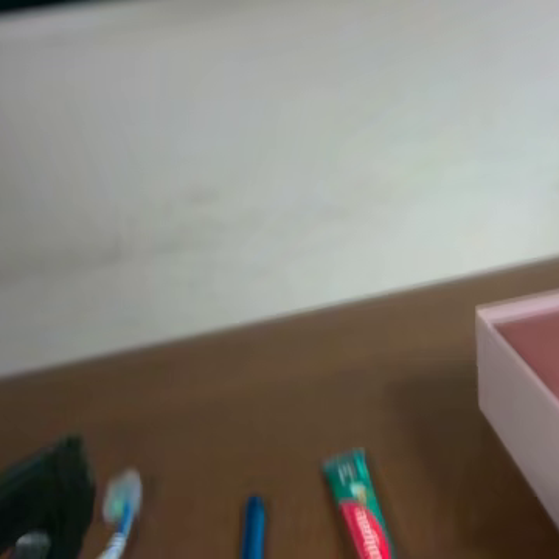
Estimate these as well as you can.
what in-plane offset gets the end effector aligned with the toothpaste tube at 347,472 in the wrist cam view
(Unit: cm)
Answer: right by 0.5cm, down by 21.4cm
Question for the scene: gripper goes 10cm ahead in its facing direction — is the toothpaste tube at 347,472 still beyond it? (Y/N)
Answer: Y
